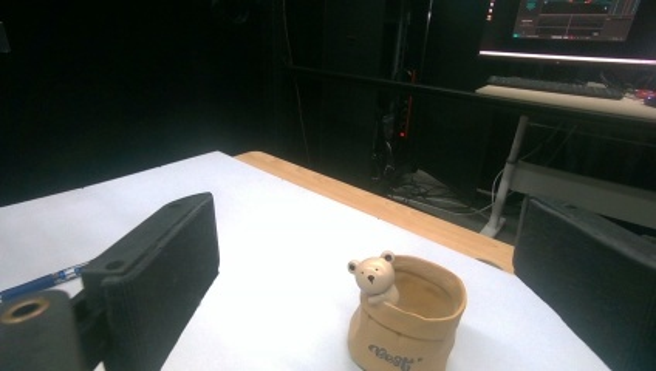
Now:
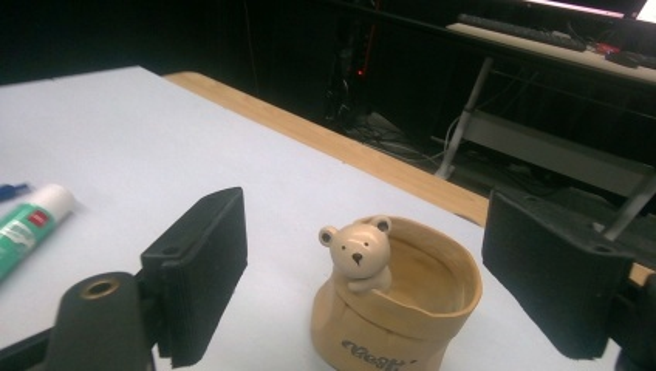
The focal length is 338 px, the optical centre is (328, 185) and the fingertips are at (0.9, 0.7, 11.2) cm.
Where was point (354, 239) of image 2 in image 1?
[369, 267]
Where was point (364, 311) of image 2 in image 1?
[381, 319]
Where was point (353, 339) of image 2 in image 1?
[375, 343]
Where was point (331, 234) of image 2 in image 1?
[355, 265]
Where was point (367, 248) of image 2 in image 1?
[377, 272]
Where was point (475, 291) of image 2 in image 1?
[461, 305]
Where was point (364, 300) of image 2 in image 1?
[379, 311]
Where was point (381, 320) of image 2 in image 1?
[392, 325]
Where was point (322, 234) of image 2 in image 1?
[349, 265]
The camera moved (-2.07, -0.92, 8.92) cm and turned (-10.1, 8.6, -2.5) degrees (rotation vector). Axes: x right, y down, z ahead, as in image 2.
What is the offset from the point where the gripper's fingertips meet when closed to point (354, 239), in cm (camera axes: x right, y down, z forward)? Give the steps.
In image 1: (369, 267)
Lens distortion: small
Without the rotation = (369, 267) rotated by (10.1, -8.6, 2.5) degrees = (315, 206)
Parallax in x = 315 − 354 = -39 px
Pixels from centre = 315 − 328 = -13 px
Depth = (focal length × move right − pixels from centre × move ahead) ÷ parallax = (338 × (-2.07) − (-13) × 8.92) ÷ (-39) = (-699.66 − (-115.96)) ÷ (-39) = -583.7 ÷ (-39) = 15.0 cm
Right of the camera = (x − centre x) × depth ÷ focal length = (354 − 328) × 15.0 ÷ 338 = 1.2 cm
Down from the camera = (y − centre y) × depth ÷ focal length = (239 − 185) × 15.0 ÷ 338 = 2.4 cm
Offset = (right, down, depth) − fingertips = (1.2, 2.4, 15.0) − (0.9, 0.7, 11.2) = (0.3, 1.7, 3.8) cm
Would closing now pinch that exact spot? no
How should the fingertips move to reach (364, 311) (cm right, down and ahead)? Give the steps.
In image 1: (381, 319)
Lens distortion: small
Without the rotation = (381, 319) rotated by (10.1, -8.6, 2.5) degrees = (324, 254)
Parallax in y = 254 − 311 = -57 px
Pixels from centre = 254 − 185 = 69 px
Depth = (focal length × move down − pixels from centre × move ahead) ÷ parallax = (338 × (-0.92) − 69 × 8.92) ÷ (-57) = (-310.96 − 615.48) ÷ (-57) = -926.44 ÷ (-57) = 16.3 cm
Right of the camera = (x − centre x) × depth ÷ focal length = (364 − 328) × 16.3 ÷ 338 = 1.7 cm
Down from the camera = (y − centre y) × depth ÷ focal length = (311 − 185) × 16.3 ÷ 338 = 6.1 cm
Offset = (right, down, depth) − fingertips = (1.7, 6.1, 16.3) − (0.9, 0.7, 11.2) = (0.8, 5.4, 5.1) cm
Would closing now pinch that exact spot? no
